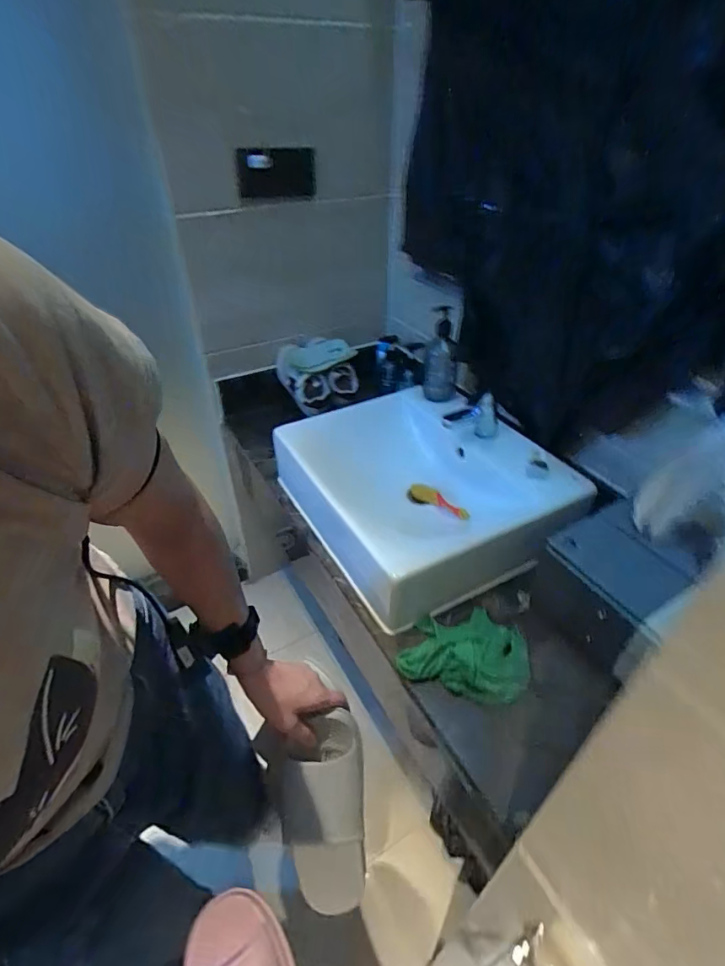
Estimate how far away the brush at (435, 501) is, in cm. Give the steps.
Edge pixels: (406, 492), (469, 515)
Real size parallel to the image plane ≈ 12.6 cm
Size in the image = √((469 - 406)² + (515 - 492)²) = 67 px
Focal length ≈ 480 px
Depth = focal length · real size / size in the image = 480 · 12.6 / 67 = 90.3 cm
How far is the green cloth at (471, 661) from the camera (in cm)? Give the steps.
Edge pixels: (396, 657), (529, 657)
Real size parallel to the image plane ≈ 19.8 cm
Size in the image = 529 - 396 = 133 px
Depth = focal length · real size / size in the image = 480 · 19.8 / 133 = 71.5 cm
